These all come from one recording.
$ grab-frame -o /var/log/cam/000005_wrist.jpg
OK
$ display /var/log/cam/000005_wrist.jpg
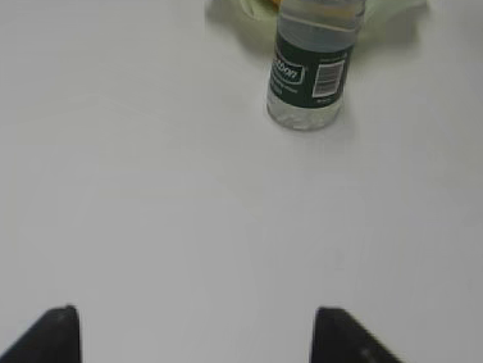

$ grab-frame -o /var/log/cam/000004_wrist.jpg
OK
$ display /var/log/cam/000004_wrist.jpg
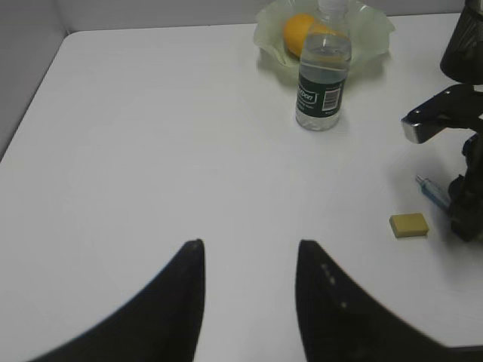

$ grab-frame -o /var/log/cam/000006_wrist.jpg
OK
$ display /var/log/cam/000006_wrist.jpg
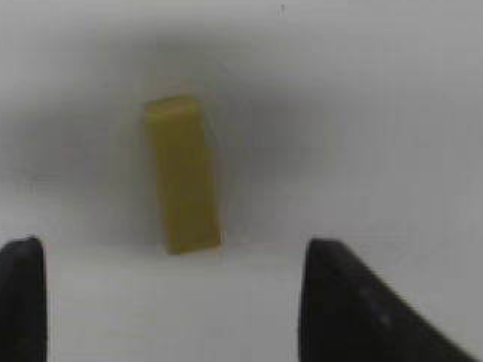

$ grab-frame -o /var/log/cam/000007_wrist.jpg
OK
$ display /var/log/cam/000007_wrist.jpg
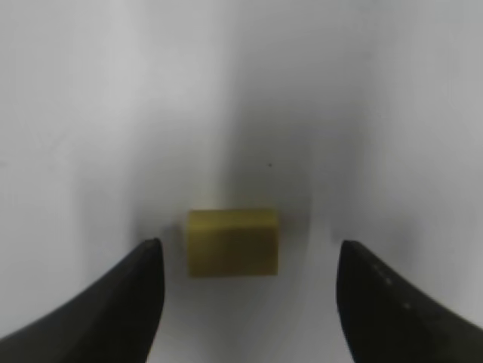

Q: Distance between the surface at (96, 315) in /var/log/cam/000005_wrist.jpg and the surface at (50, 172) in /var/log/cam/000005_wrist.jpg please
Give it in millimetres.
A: Close to 127 millimetres.
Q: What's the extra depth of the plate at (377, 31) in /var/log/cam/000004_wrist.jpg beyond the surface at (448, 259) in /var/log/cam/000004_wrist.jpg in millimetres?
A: That's about 209 millimetres.
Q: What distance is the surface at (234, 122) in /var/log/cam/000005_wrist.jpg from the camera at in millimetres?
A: Its depth is about 505 millimetres.
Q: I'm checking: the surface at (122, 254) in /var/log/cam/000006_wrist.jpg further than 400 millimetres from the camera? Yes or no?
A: No
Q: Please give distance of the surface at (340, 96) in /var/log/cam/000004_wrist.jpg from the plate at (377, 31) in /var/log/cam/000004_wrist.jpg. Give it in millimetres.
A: 190 millimetres
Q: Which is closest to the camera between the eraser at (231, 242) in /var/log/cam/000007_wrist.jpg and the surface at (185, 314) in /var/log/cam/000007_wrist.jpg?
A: The eraser at (231, 242) in /var/log/cam/000007_wrist.jpg is closer to the camera.
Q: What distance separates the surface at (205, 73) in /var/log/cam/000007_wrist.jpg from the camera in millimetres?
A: Maybe 116 millimetres.
